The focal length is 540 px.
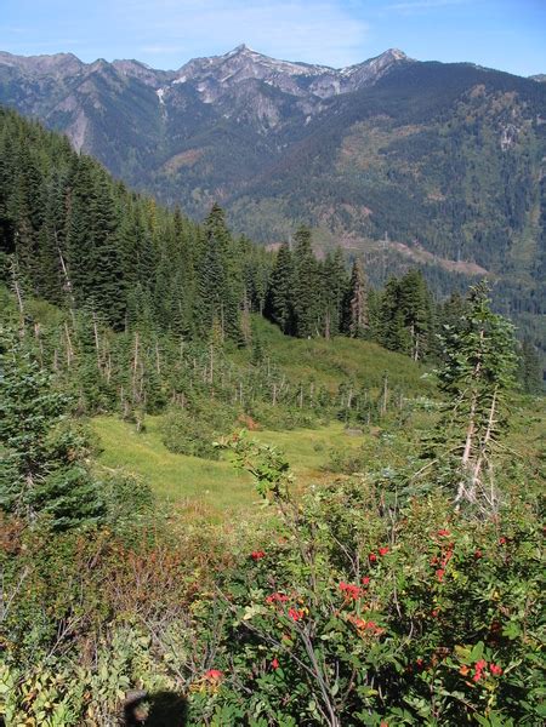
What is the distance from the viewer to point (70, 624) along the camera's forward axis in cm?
939

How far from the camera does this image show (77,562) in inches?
447

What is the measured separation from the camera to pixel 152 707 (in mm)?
7832

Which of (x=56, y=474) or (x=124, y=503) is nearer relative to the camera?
(x=56, y=474)

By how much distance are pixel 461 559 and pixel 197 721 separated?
313cm

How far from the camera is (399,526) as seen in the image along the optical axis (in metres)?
7.93

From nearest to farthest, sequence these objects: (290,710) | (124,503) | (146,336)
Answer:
(290,710)
(124,503)
(146,336)

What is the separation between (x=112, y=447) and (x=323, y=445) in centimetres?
2133

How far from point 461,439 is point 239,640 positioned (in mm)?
10040

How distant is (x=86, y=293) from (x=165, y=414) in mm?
25085

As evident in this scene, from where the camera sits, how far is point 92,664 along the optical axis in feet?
30.6

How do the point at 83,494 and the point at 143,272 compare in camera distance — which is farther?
the point at 143,272

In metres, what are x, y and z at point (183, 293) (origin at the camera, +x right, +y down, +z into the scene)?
(-11.60, -9.07, 70.31)

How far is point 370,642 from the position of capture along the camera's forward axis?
4824 millimetres

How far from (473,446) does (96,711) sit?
11861 millimetres

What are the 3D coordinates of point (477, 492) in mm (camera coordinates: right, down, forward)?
(5662, 3579, 14977)

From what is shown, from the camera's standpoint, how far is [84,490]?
1594 cm

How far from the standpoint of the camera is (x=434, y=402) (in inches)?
588

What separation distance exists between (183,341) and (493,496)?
55342mm

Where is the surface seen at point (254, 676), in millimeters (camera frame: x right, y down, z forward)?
(-198, 3306, 5699)

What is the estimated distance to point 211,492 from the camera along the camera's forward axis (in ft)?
98.4

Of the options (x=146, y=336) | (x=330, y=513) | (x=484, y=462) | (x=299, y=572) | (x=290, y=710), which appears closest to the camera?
(x=290, y=710)

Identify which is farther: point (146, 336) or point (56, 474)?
point (146, 336)
